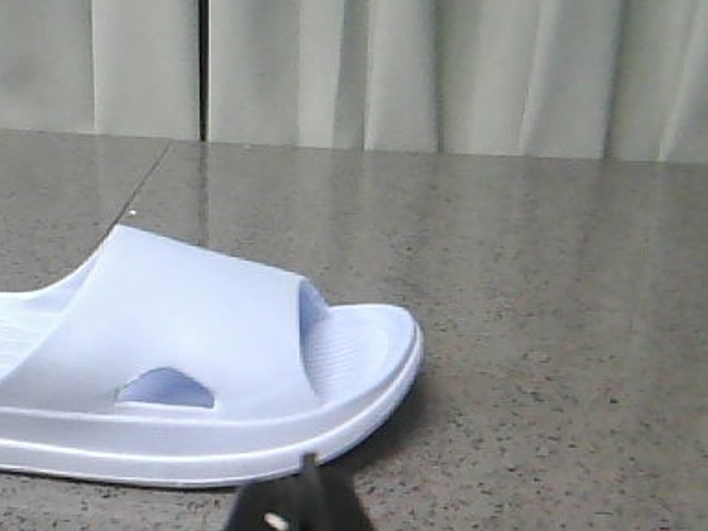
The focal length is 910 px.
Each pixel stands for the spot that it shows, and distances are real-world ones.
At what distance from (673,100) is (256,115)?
32.4 centimetres

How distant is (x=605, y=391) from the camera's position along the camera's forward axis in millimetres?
373

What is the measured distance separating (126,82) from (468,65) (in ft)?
0.89

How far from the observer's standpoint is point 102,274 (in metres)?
0.30

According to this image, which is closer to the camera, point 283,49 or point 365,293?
point 365,293

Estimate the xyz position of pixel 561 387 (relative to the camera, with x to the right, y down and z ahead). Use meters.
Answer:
(0.082, 0.049, 0.372)

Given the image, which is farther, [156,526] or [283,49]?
[283,49]

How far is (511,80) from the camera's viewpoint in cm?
72.4

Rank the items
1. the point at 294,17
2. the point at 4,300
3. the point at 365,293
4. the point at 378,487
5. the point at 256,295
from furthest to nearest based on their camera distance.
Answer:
the point at 294,17
the point at 365,293
the point at 4,300
the point at 256,295
the point at 378,487

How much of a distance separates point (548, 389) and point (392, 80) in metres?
0.40

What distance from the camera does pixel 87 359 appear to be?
279 millimetres

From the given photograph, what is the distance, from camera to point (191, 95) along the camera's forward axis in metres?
0.73

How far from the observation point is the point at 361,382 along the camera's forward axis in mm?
312

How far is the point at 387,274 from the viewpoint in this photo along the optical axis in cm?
48.1

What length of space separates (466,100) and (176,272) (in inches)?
18.36

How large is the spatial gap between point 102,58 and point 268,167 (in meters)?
0.17

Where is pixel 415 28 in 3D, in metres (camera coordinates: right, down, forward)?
(0.045, -0.177, 0.696)

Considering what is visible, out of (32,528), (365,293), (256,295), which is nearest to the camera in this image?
(32,528)

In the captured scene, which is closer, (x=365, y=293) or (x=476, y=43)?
(x=365, y=293)

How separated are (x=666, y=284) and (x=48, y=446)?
338 millimetres

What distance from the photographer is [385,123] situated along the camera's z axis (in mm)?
728

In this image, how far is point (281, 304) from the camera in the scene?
1.055 ft

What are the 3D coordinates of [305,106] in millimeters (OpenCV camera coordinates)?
(-39, -127, 730)
